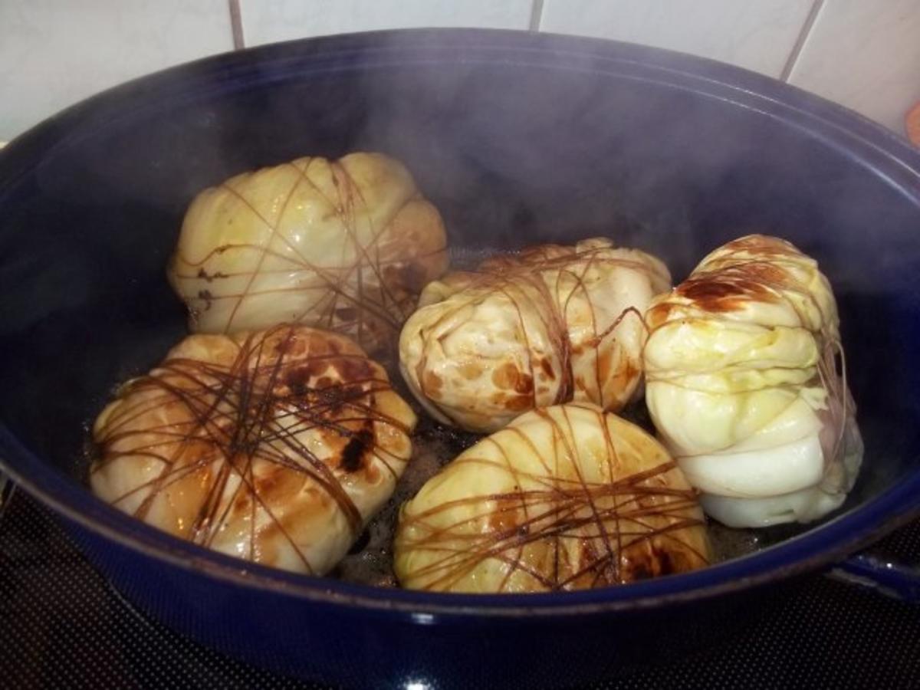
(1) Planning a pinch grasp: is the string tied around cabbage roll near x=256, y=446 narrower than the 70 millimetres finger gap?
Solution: no
